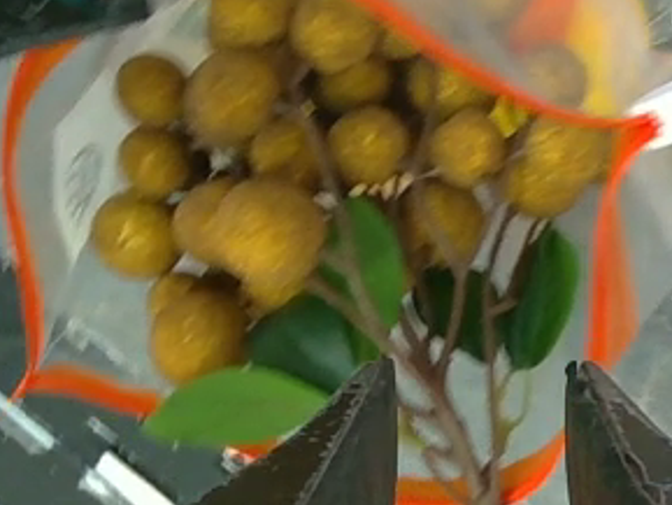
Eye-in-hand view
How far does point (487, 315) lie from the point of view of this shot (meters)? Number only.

0.232

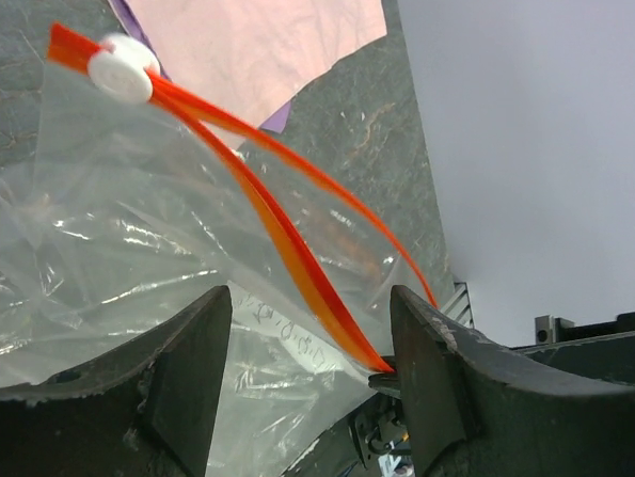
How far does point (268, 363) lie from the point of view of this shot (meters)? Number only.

0.382

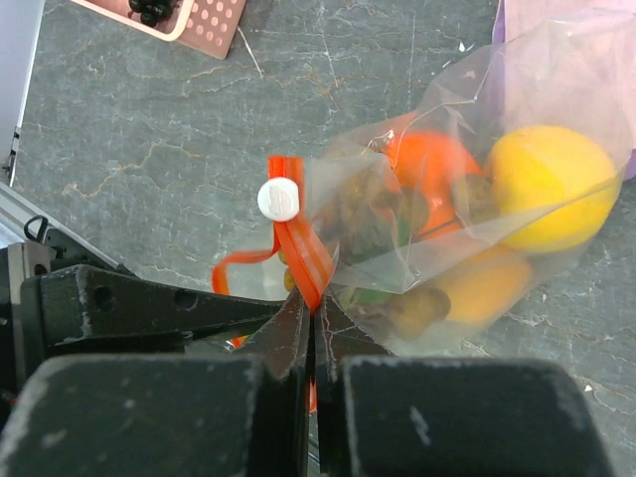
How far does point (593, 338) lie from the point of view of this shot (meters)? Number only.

0.306

